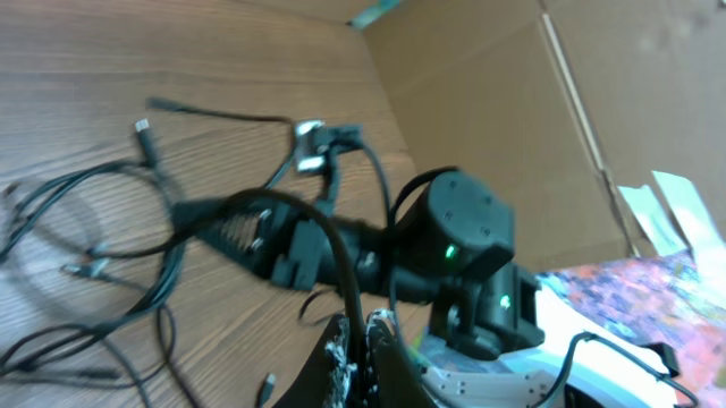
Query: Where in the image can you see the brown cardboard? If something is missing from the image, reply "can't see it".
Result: column 488, row 108
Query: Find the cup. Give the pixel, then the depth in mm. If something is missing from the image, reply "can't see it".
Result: can't see it
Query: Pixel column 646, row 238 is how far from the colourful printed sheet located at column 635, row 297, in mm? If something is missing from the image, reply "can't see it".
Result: 157 millimetres.
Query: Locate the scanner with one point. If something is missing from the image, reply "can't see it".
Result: can't see it
